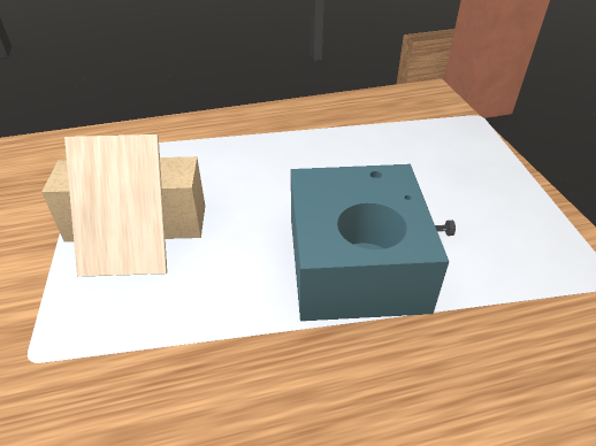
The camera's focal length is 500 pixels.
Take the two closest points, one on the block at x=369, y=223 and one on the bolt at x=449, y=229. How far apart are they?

1.5 cm

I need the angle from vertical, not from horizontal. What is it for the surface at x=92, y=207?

36 degrees

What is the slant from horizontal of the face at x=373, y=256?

0 degrees

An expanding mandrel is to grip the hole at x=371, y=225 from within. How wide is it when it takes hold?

5.2 cm

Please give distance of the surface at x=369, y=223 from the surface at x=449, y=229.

8.5 cm

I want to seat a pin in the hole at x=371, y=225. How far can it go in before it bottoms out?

4.4 cm

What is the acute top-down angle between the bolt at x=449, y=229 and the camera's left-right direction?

3 degrees

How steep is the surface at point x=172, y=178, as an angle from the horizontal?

0 degrees

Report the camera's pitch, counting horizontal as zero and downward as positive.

42 degrees

